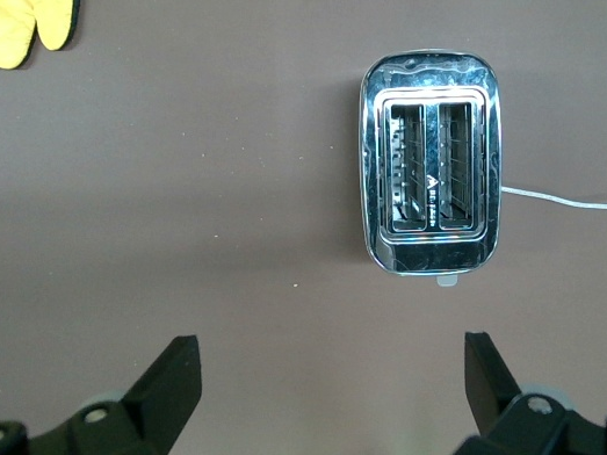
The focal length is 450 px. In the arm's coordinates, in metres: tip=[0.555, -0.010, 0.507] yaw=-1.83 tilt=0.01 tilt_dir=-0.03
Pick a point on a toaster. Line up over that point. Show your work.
Toaster: pixel (432, 163)
Spot straight below the gripper: (353, 183)
Offset right in the image ≈ 0.091 m
Offset up in the image ≈ 0.041 m
Image right, in the arm's axes = (cos(yaw), sin(yaw)) = (cos(-1.83), sin(-1.83)) = (-0.256, -0.967)
Image up, in the arm's axes = (-sin(yaw), cos(yaw)) = (0.967, -0.256)
Move = offset right × image right + offset up × image up = 0.091 × (-0.256, -0.967) + 0.041 × (0.967, -0.256) = (0.016, -0.098) m
Goal = tip + move = (0.555, -0.010) + (0.016, -0.098) = (0.571, -0.108) m
Length of the move = √(0.016² + (-0.098)²) = 0.099 m
Lined up already (within 0.02 m)? 0.099 ≥ 0.02, so no
